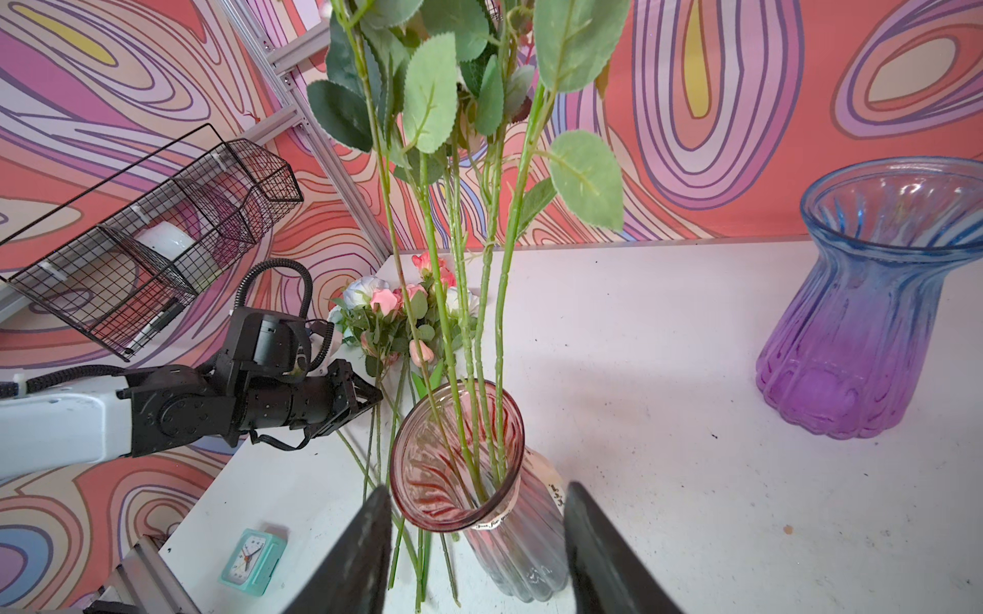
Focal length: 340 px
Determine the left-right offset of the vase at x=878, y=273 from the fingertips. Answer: Right 27.0 centimetres.
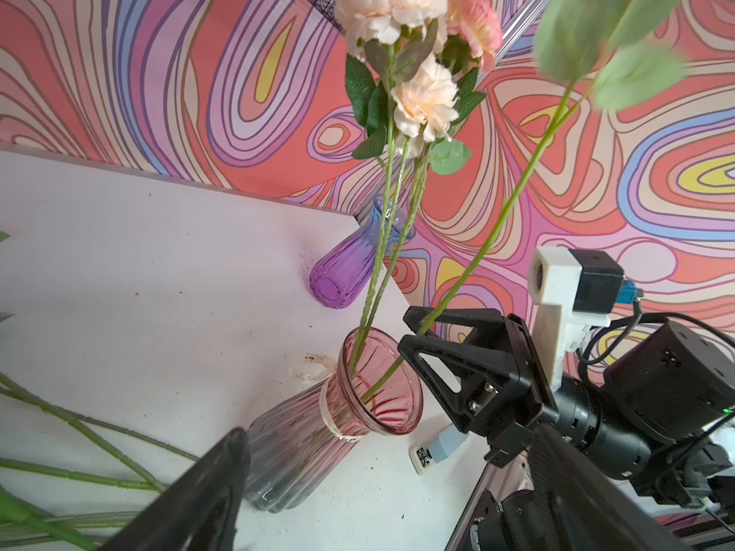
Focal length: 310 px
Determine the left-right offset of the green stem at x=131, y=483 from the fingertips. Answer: Left 23.8 centimetres.
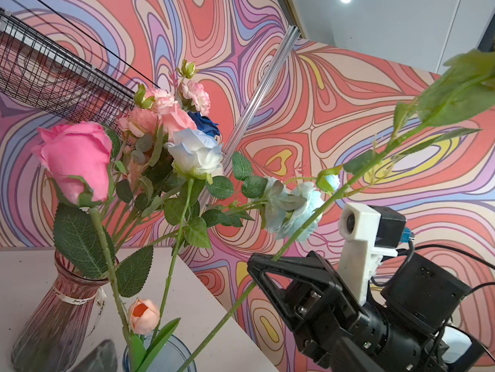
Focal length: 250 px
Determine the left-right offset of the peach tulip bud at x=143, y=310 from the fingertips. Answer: Left 8.0 centimetres.
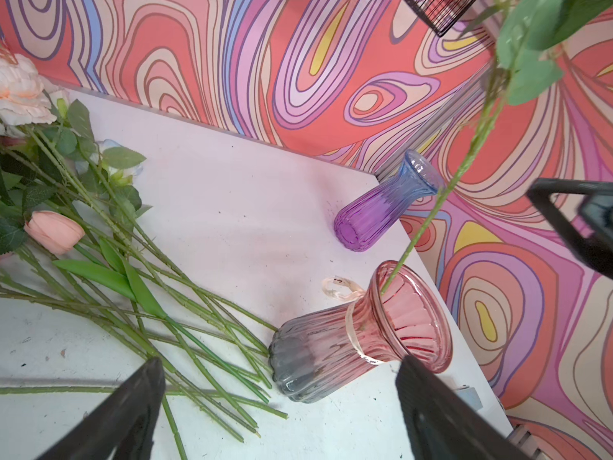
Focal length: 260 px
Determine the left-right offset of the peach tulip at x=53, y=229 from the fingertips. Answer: Left 21.7 centimetres.
